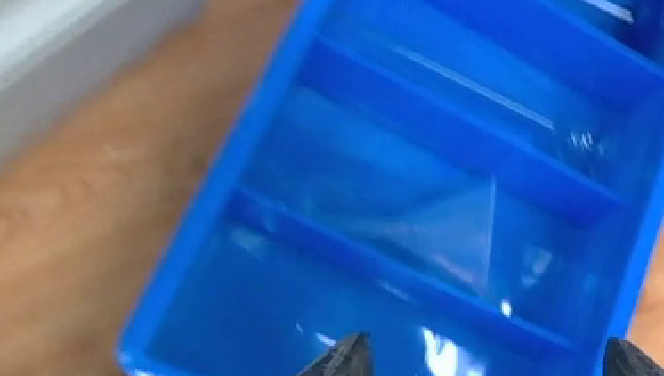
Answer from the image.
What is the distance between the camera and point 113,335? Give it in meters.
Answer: 0.386 meters, roughly.
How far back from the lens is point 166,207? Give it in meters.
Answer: It's about 0.407 meters away.
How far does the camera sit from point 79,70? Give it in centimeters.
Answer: I'd say 34.6 centimeters.
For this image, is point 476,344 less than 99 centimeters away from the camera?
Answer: yes
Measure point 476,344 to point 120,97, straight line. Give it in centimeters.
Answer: It comes to 22.1 centimeters.
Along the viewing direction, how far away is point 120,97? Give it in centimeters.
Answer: Depth: 41.8 centimeters.
